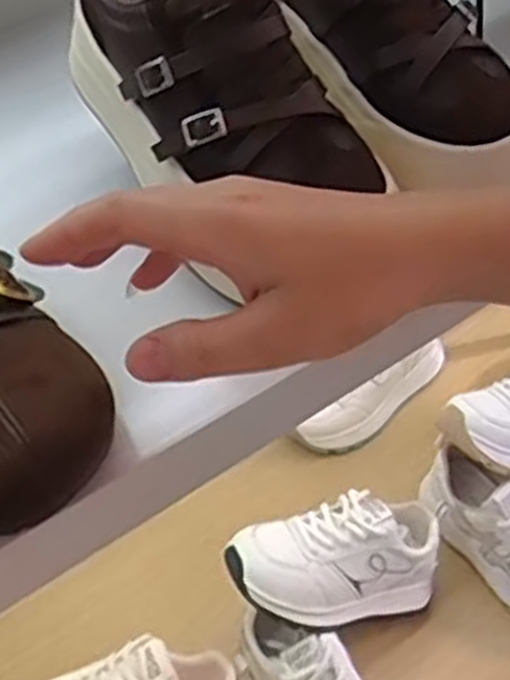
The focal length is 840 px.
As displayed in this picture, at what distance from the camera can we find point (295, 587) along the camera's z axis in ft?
2.609

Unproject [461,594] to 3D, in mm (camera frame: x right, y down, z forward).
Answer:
(218, 264, 904)

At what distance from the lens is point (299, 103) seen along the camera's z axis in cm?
39.8

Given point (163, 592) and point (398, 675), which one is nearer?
point (398, 675)

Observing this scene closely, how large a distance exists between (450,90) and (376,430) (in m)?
0.653

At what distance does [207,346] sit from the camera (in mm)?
285

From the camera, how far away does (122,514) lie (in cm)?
44.1

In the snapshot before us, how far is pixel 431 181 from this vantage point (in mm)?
431

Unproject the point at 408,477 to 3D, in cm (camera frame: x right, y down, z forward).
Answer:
(18.0, 15.9, 99.5)

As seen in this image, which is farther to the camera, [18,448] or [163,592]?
[163,592]

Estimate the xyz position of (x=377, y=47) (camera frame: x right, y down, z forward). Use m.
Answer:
(0.066, -0.157, 0.429)

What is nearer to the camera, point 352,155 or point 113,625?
point 352,155

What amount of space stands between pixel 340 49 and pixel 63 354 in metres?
0.224

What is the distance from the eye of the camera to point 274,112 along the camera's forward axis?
0.394m

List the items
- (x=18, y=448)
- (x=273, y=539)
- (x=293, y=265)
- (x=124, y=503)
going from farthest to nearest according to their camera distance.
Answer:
(x=273, y=539), (x=124, y=503), (x=18, y=448), (x=293, y=265)

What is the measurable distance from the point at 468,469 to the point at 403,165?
0.574 metres

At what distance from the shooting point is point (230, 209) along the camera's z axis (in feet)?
0.941

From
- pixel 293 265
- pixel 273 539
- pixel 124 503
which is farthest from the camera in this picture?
pixel 273 539

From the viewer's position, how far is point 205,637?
986 mm

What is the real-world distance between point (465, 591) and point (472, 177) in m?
0.612

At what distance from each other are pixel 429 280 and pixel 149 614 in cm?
78.5

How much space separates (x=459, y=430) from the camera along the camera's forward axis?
0.854 m

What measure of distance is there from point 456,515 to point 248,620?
0.787 feet
